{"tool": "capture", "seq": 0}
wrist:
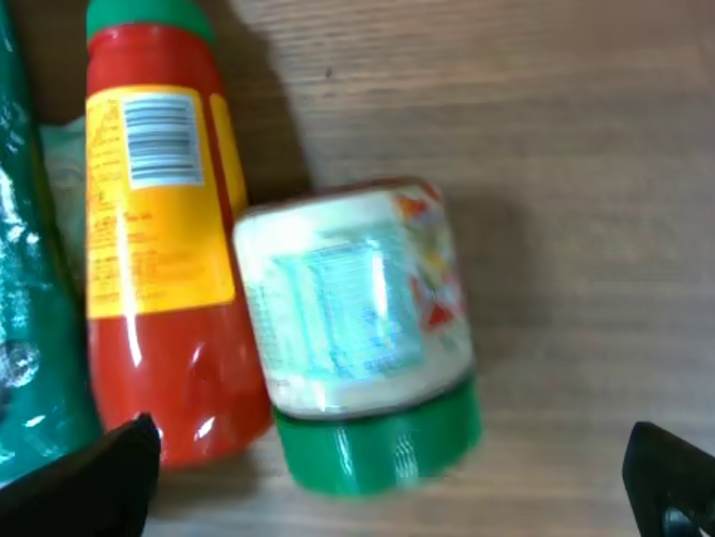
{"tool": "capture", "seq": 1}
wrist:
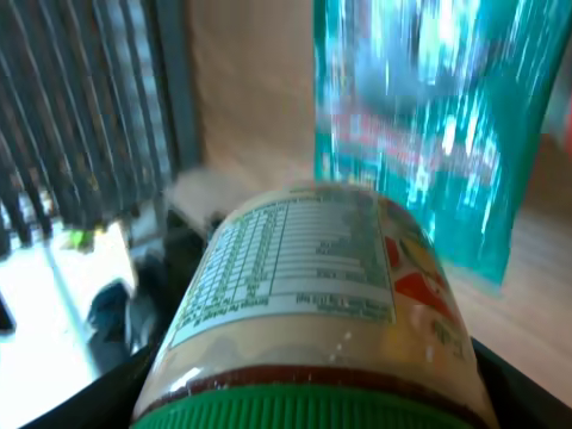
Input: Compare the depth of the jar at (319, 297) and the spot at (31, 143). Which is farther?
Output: The spot at (31, 143).
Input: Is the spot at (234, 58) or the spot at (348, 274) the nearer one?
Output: The spot at (348, 274).
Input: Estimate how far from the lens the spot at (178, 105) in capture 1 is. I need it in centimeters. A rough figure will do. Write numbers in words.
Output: Forty-nine centimetres.
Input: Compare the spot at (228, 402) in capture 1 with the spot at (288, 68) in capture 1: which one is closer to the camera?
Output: The spot at (228, 402) in capture 1.
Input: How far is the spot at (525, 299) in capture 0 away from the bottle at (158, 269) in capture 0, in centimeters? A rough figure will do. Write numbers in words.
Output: Thirteen centimetres.
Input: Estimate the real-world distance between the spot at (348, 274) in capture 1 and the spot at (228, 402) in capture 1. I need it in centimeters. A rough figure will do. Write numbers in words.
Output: Three centimetres.
